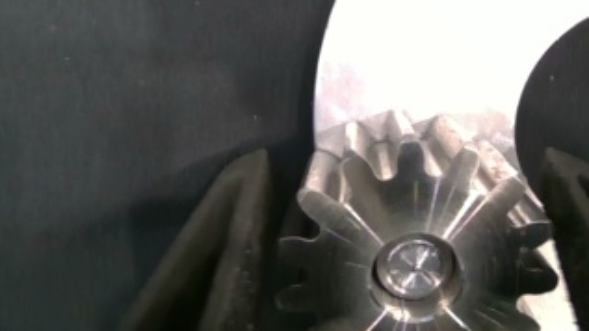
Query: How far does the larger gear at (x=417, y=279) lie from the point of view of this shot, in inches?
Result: The larger gear at (x=417, y=279) sits about 4.1 inches away.
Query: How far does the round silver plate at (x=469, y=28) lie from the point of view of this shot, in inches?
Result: The round silver plate at (x=469, y=28) sits about 4.8 inches away.
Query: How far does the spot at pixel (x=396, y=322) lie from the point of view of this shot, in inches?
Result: The spot at pixel (x=396, y=322) sits about 4.1 inches away.
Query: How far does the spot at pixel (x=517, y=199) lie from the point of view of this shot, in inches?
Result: The spot at pixel (x=517, y=199) sits about 3.8 inches away.
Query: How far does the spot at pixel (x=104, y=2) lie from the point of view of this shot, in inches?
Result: The spot at pixel (x=104, y=2) sits about 5.2 inches away.
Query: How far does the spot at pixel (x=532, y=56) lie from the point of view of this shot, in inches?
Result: The spot at pixel (x=532, y=56) sits about 4.9 inches away.
